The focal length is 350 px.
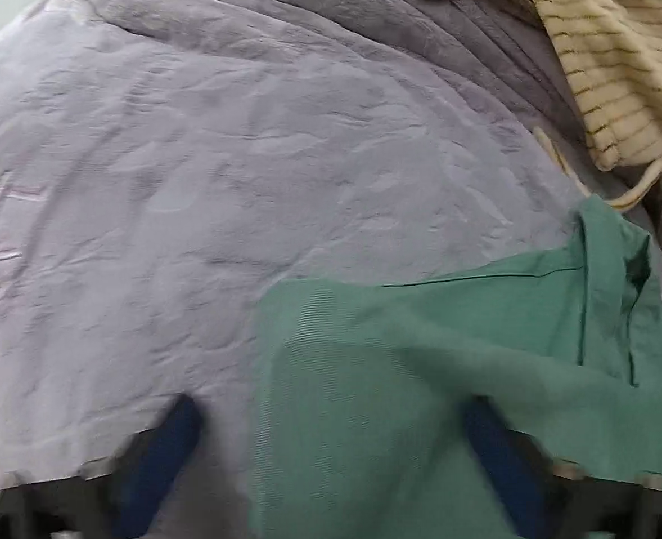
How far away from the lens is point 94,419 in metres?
0.092

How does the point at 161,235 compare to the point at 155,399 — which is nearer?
the point at 155,399

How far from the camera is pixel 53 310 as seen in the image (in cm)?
10.3

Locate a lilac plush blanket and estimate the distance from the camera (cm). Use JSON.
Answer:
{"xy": [194, 186], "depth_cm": 14.4}

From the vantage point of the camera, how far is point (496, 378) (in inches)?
4.85

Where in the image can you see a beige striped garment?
[655, 62]

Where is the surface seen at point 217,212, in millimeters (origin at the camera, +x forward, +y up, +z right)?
(141, 25, -48)

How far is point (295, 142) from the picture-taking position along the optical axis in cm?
17.2

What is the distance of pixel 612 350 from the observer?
0.157m

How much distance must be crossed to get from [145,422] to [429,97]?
0.269 m

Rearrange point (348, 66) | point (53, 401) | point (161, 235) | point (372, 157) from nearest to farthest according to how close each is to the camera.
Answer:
point (53, 401)
point (161, 235)
point (372, 157)
point (348, 66)

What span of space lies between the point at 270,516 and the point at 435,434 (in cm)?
6.2

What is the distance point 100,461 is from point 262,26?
0.297 m

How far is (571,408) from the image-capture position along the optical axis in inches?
5.07

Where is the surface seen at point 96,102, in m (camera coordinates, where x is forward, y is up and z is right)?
(0.153, 0.102, -0.137)

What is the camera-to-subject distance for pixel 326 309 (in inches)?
4.69

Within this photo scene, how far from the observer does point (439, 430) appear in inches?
4.30

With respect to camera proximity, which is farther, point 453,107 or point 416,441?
point 453,107

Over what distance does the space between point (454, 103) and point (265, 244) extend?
0.669ft
